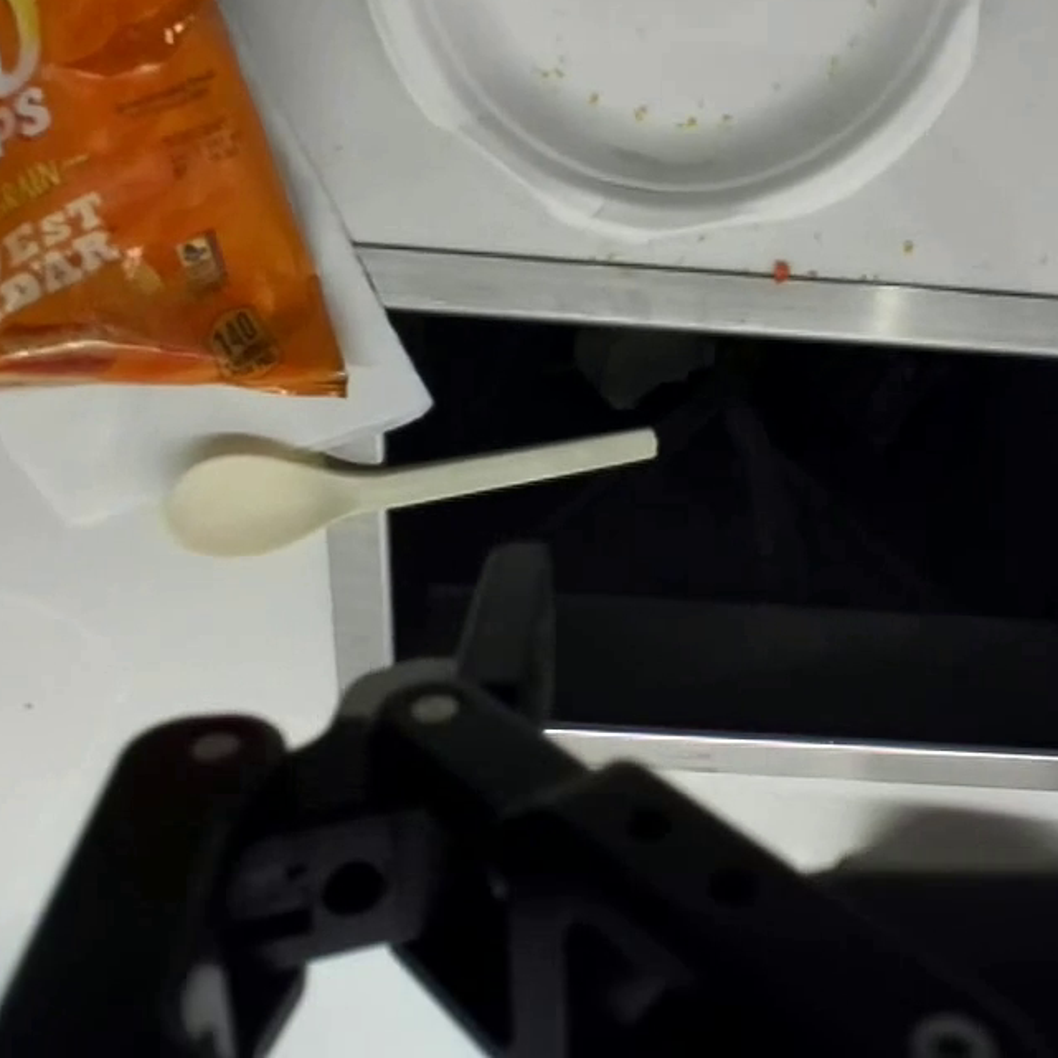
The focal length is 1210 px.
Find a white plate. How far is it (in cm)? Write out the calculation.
Location: (682, 32)
Opposite edges: (388, 53), (972, 53)
Apparent span = 972 - 388 = 584 px
Real span ≈ 14.4 cm
Depth = focal length × real span / apparent span = 1210 × 14.4 / 584 = 29.8 cm
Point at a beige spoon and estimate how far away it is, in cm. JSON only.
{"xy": [250, 499], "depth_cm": 36.0}
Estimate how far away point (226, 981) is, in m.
0.086
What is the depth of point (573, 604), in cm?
39.1
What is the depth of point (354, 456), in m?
0.361
